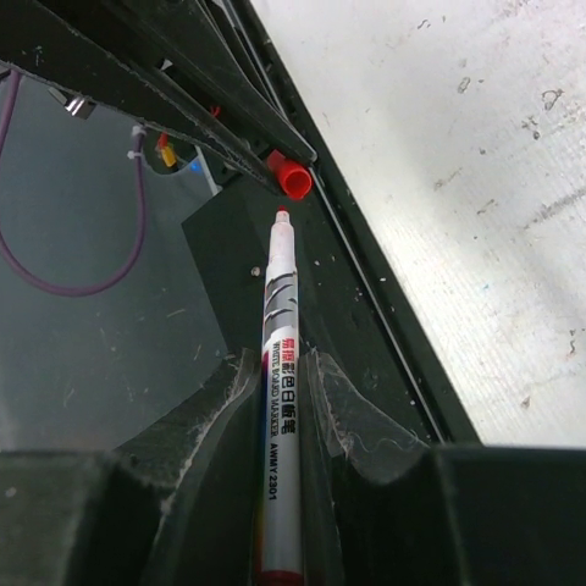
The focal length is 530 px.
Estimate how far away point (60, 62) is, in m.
0.154
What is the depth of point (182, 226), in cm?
50.2
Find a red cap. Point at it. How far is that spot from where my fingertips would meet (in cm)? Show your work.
Where the fingertips would meet: pixel (279, 357), depth ≈ 14.9 cm
Red cap: pixel (292, 173), depth ≈ 20.0 cm
Forward = object depth − fingertip depth = 20.0 − 14.9 = 5.1 cm
Right of the fingertips ≈ 0.4 cm
Down from the fingertips ≈ -6.3 cm
Straight-line distance = √(forward² + right² + down²) = √(5.1² + 0.4² + (-6.3)²) = 8.1 cm
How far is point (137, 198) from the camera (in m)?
0.543
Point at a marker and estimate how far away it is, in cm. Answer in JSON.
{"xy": [277, 540], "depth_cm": 10.0}
